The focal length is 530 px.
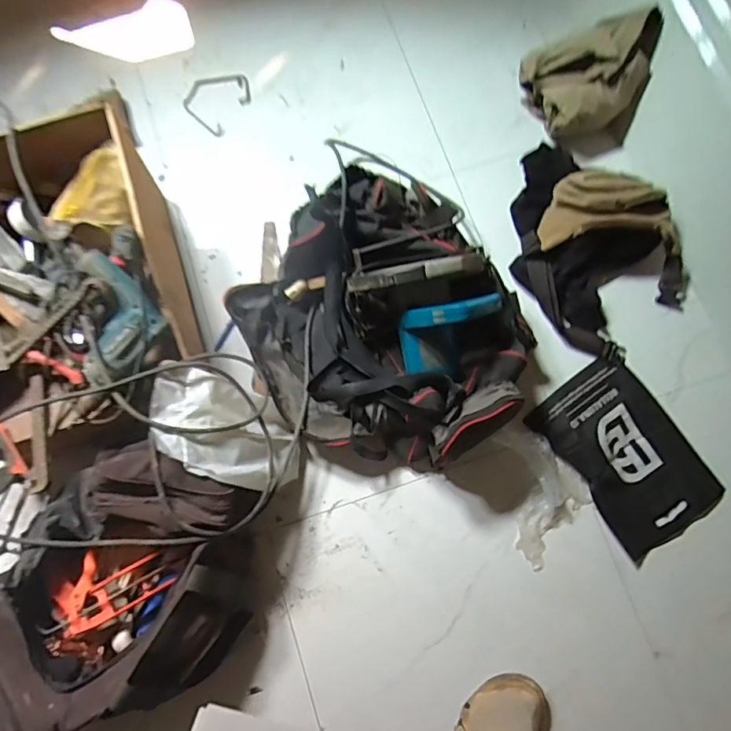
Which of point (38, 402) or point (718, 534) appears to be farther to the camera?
point (718, 534)

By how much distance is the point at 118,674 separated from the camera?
0.756m

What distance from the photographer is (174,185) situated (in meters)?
1.142

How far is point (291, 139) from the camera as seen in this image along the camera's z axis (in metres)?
1.164

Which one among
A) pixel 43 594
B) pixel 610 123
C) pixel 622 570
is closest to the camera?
pixel 43 594

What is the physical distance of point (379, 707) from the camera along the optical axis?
0.912 meters

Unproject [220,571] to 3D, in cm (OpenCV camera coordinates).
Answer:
(-22.7, 32.2, 83.3)

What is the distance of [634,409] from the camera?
3.339 feet

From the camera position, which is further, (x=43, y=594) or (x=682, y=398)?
(x=682, y=398)

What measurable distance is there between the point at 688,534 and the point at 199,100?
4.371 ft

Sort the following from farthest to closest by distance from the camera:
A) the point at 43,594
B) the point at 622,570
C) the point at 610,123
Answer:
the point at 610,123 > the point at 622,570 > the point at 43,594

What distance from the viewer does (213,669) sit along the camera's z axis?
0.957 metres

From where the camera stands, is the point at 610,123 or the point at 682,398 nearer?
the point at 682,398

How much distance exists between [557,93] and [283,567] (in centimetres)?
109.3

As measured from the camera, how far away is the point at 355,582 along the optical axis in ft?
3.177

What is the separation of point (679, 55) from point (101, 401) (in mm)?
1253

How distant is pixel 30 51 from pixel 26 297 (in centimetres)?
66.6

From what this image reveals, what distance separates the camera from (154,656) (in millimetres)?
754

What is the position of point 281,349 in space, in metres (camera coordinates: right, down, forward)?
(-0.159, -0.031, 1.010)

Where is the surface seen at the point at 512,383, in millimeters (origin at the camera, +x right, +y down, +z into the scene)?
(243, 30, 878)

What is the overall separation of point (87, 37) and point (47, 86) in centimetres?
14.4

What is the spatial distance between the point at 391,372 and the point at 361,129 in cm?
55.4

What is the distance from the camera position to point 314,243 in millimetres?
945
